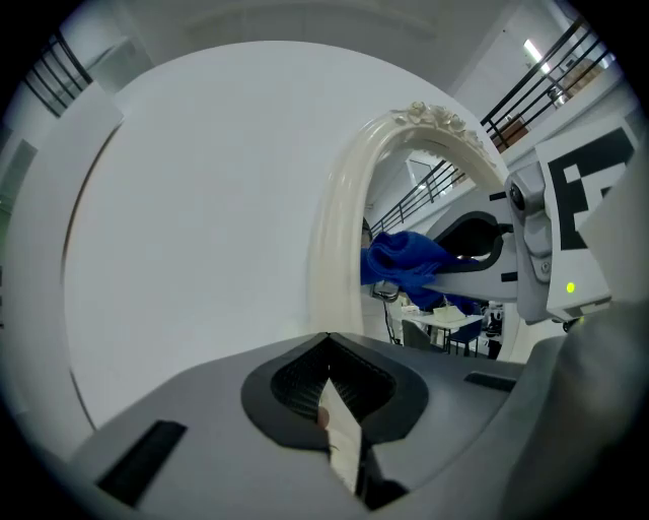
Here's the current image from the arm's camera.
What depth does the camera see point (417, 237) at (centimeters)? 11.4 cm.
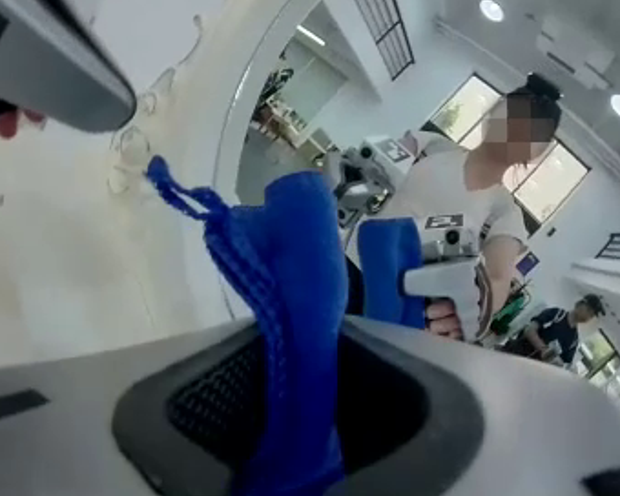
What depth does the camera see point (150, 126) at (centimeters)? 26.2 cm.
